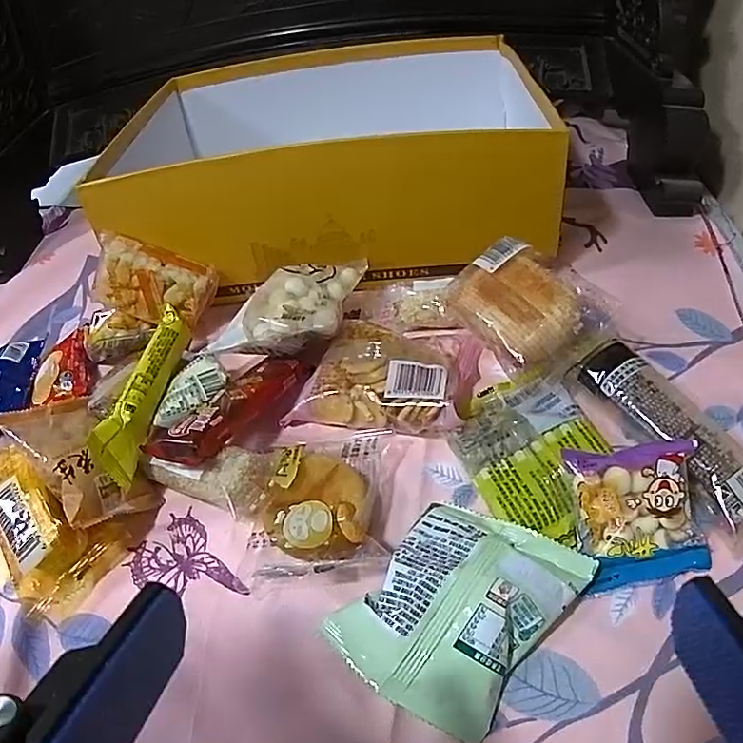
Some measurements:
| pale green packet visible | true |
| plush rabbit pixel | not found |
